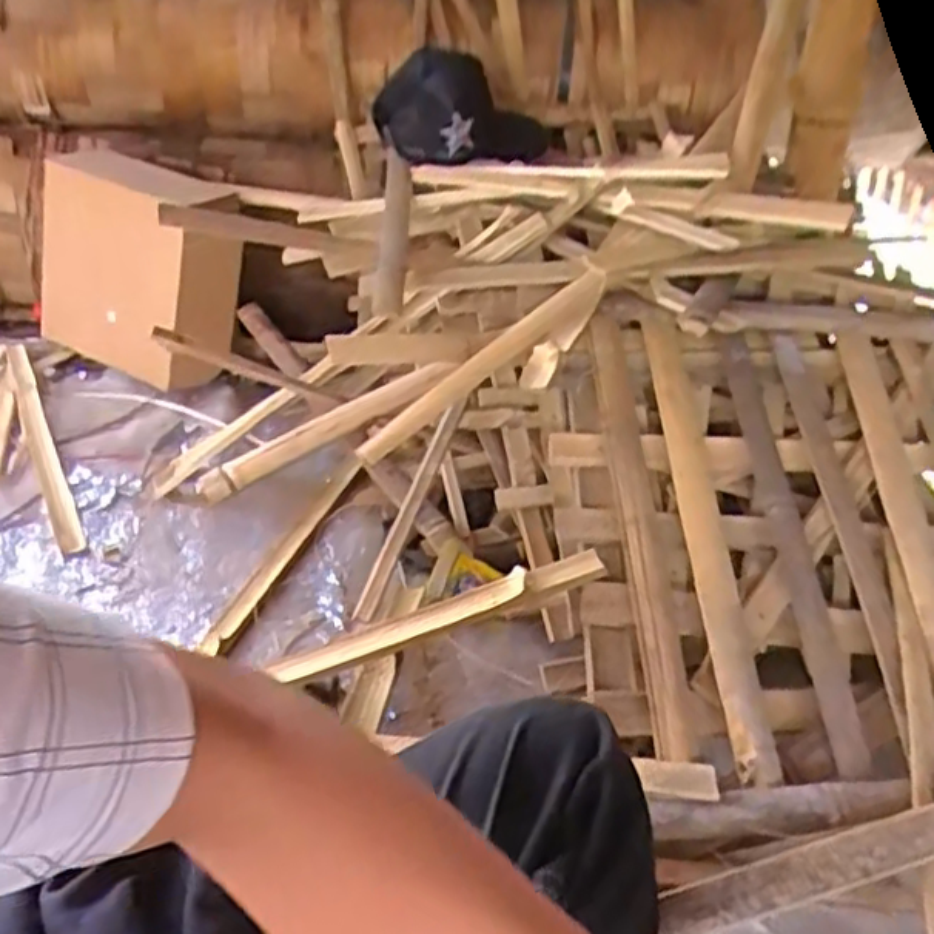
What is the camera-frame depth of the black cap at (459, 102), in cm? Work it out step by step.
Opposite edges: (376, 131), (547, 131)
Physical size parallel to the image plane: about 23.9 cm
Size in pixels = 547 - 376 = 171 px
Focal length: about 920 px
Distance from the camera = focal length * physical size / size in pixels = 920 * 23.9 / 171 = 128.6 cm
